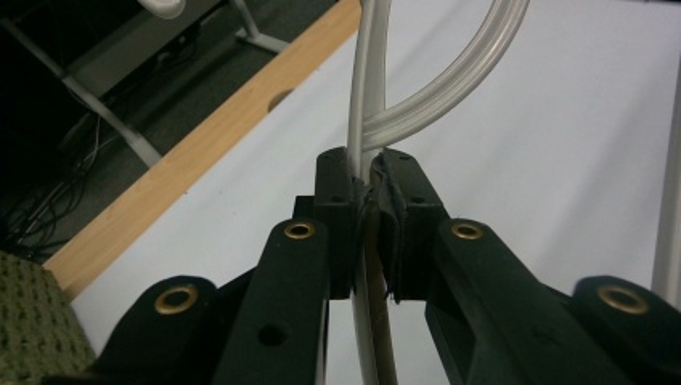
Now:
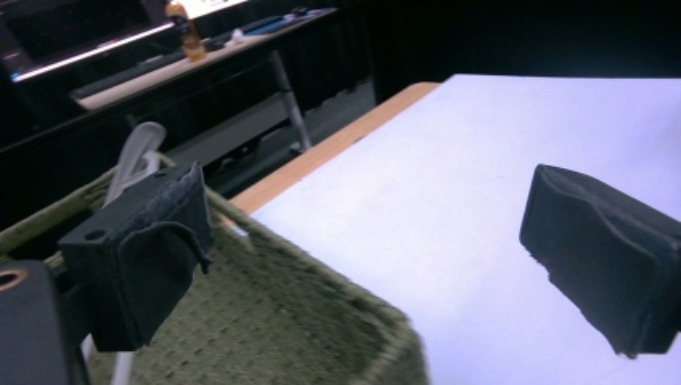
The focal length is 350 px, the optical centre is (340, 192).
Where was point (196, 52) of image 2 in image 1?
out of view
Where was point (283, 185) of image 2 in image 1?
[173, 186]
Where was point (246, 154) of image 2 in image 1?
[185, 46]
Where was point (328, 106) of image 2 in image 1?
out of view
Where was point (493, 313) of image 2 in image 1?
out of view
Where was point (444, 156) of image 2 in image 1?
hidden
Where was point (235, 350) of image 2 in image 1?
out of view
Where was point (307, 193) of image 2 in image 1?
[195, 219]
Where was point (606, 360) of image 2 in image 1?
out of view
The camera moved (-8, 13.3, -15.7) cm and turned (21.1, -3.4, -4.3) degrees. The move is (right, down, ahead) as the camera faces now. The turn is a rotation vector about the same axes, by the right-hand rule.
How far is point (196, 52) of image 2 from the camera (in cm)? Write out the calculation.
Match in image 1: out of view, so can't triangulate
Depth by eye ≈ 120.6 cm
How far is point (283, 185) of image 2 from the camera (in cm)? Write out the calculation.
Match in image 1: (173, 186)
Lens distortion: small
Corrected for the turn = (173, 186) rotated by (-21.1, 3.4, 4.3) degrees = (185, 306)
Disparity in y = 306 − 185 = 121 px
Pixels from centre = 306 − 192 = 114 px
Depth = (focal length × move down − pixels from centre × move ahead) ÷ disparity = (350 × 13.3 − 114 × (-15.7)) ÷ 121 = (4655 − (-1789.8)) ÷ 121 = 6444.8 ÷ 121 = 53.3 cm
